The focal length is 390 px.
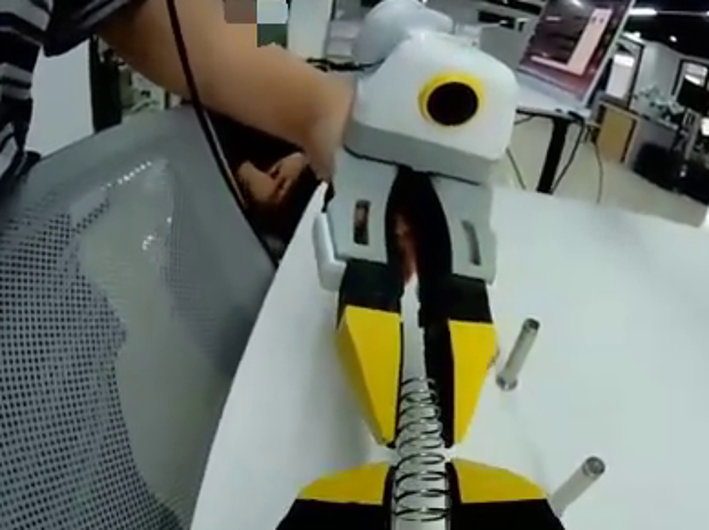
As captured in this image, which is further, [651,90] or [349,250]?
[651,90]

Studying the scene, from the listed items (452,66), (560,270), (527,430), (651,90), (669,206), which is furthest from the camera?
(651,90)

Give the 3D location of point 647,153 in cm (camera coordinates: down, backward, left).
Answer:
(-149.9, -365.8, -356.5)

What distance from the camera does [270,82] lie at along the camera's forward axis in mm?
246

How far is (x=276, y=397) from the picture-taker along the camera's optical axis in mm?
242

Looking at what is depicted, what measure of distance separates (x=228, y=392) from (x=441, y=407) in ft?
0.615

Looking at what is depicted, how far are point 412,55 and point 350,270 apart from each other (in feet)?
0.305

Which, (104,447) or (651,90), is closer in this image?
(104,447)

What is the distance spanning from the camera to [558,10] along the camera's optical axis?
630 millimetres

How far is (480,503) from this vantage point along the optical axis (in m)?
0.072

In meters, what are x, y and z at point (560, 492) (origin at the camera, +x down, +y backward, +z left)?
(0.116, -0.152, -0.103)

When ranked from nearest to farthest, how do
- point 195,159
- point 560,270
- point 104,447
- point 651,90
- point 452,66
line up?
point 452,66, point 104,447, point 195,159, point 560,270, point 651,90

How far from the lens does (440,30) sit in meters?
0.158

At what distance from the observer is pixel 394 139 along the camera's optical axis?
0.554 feet

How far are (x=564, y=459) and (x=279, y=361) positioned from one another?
0.207 metres

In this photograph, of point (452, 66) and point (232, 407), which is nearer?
point (452, 66)

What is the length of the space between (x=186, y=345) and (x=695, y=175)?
5.452 metres

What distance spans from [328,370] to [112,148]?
22.0 cm

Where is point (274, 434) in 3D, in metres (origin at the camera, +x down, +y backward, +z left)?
(0.102, -0.217, 0.052)

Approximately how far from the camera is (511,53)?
4.414m

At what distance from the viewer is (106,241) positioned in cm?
21.0

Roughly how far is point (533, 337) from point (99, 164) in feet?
1.002

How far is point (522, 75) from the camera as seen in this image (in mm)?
745
